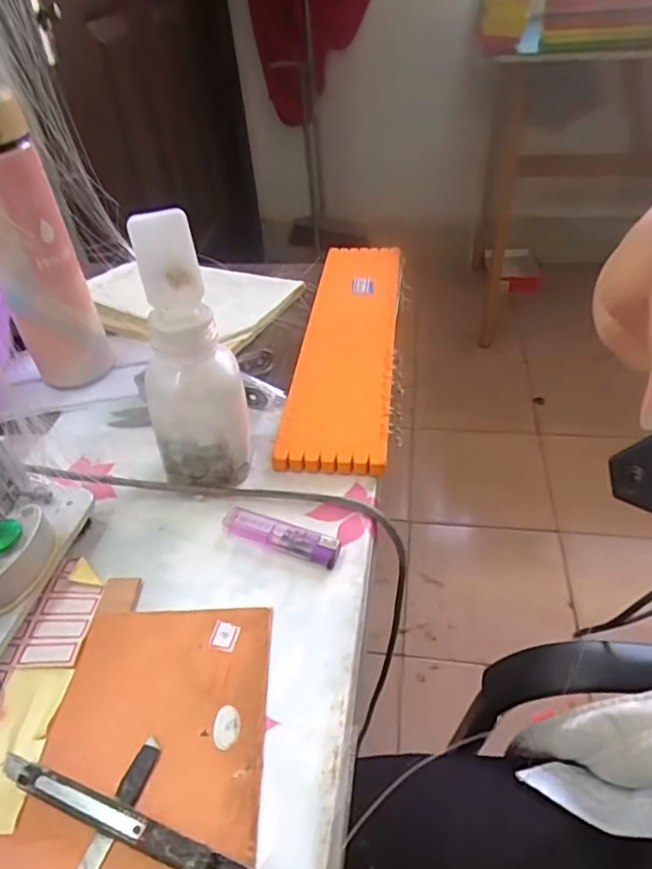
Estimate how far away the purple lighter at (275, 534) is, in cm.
36.4
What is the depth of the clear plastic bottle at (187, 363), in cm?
36.2
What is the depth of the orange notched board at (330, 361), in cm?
52.9
